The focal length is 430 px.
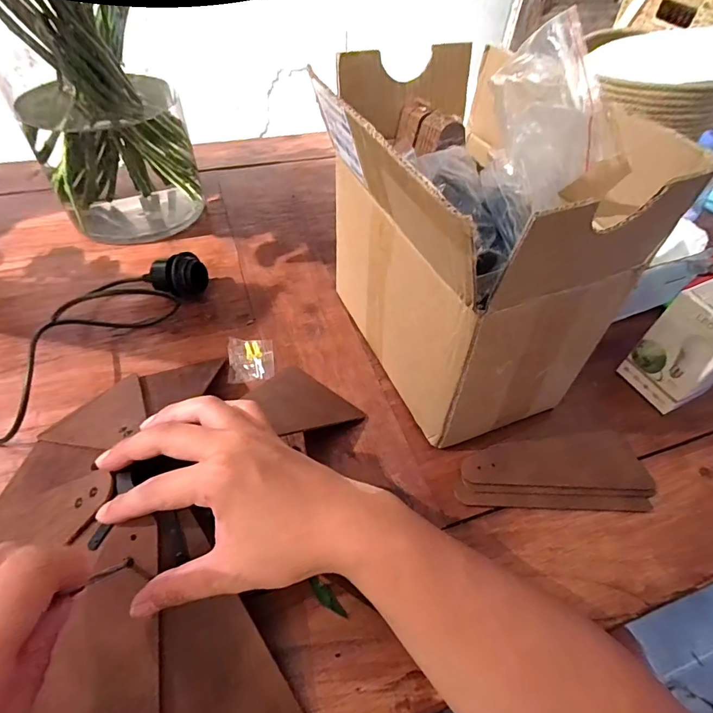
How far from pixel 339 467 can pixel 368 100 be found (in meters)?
0.337

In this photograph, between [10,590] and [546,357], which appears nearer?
[10,590]

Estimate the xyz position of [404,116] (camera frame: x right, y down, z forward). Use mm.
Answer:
(47, -236, 426)

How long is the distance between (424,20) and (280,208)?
0.947 meters

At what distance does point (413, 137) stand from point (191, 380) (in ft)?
1.045

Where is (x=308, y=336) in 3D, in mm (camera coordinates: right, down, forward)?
(-56, -23, 503)

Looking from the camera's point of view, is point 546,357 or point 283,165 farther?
point 283,165

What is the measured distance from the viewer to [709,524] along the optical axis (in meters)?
0.373

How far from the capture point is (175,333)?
1.664 feet

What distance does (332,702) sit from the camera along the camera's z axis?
285mm

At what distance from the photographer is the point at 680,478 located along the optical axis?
1.306 ft

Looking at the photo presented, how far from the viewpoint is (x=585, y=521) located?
0.371 meters

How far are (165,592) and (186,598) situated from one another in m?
0.013

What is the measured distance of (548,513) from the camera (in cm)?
37.3

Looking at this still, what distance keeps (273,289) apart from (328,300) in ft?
0.247

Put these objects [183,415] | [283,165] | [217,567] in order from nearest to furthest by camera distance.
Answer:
[217,567] → [183,415] → [283,165]

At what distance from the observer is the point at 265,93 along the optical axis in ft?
3.904

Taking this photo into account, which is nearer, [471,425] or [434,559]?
[434,559]

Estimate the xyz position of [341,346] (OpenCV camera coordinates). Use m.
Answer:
(-0.017, -0.012, 0.493)

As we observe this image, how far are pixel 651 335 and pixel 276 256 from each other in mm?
462

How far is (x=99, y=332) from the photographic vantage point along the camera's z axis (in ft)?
1.645

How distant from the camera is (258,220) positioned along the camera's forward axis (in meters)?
0.659

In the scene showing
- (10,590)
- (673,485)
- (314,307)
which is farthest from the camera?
(314,307)
